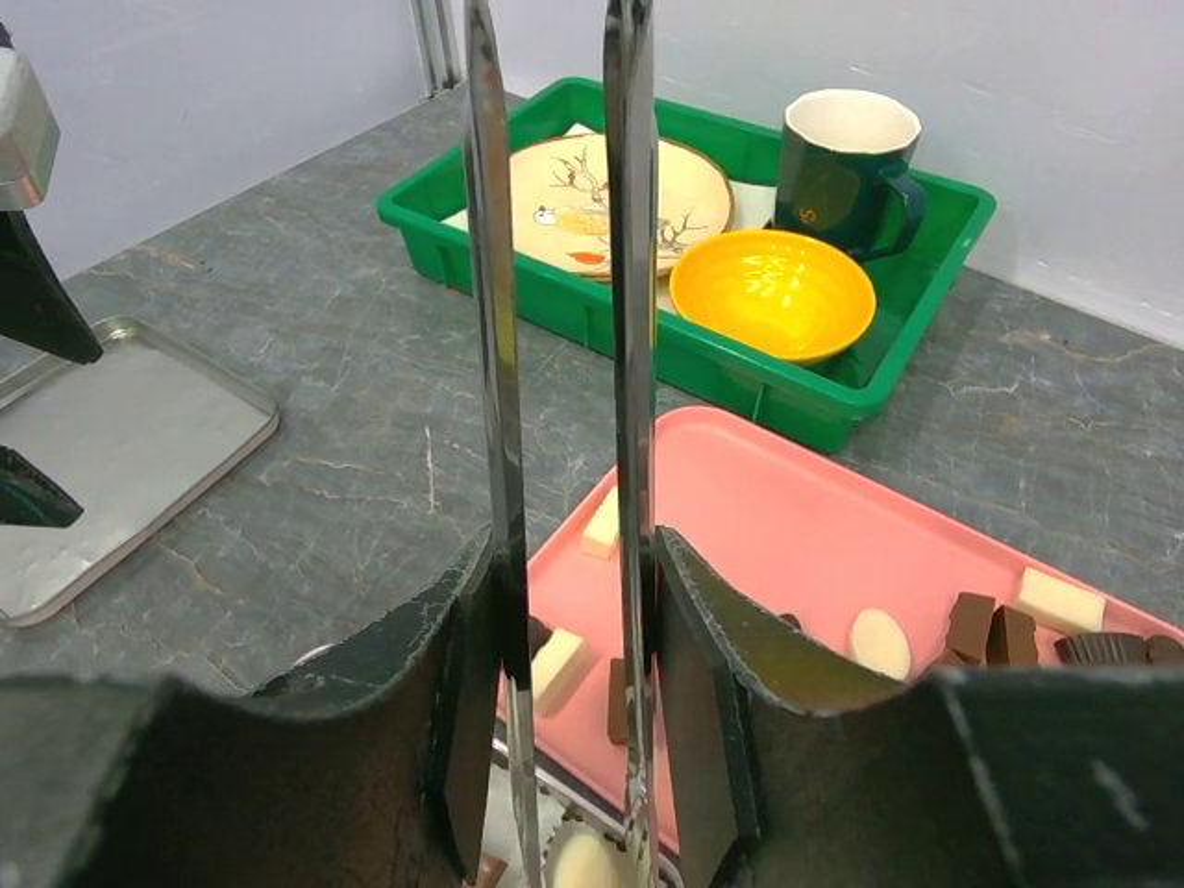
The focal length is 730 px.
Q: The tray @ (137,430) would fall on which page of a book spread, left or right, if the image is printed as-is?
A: left
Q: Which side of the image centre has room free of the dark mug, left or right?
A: left
